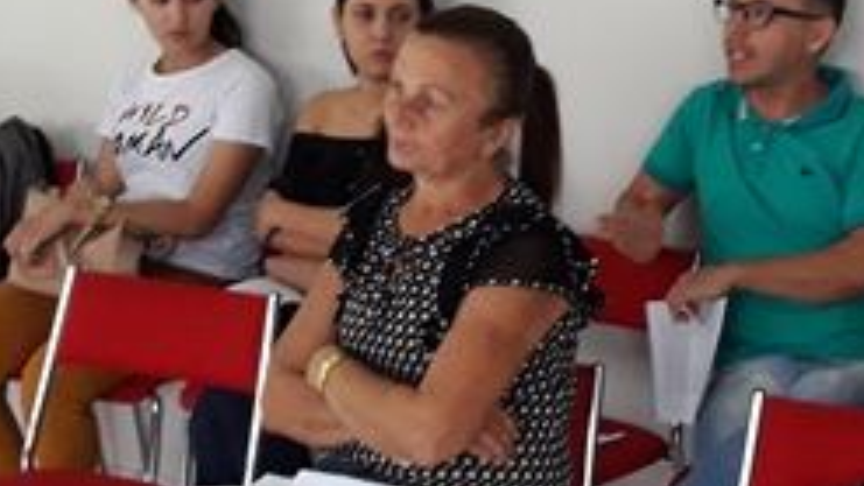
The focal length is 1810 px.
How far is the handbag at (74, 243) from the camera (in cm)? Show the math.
Endpoints: (7, 243), (143, 244)
Actual span ≈ 26.5 cm
Span in pixels = sqrt((143 - 7)^2 + (244 - 243)^2) = 136 px
Depth = focal length * actual span / span in pixels = 1810 * 26.5 / 136 = 352.7 cm
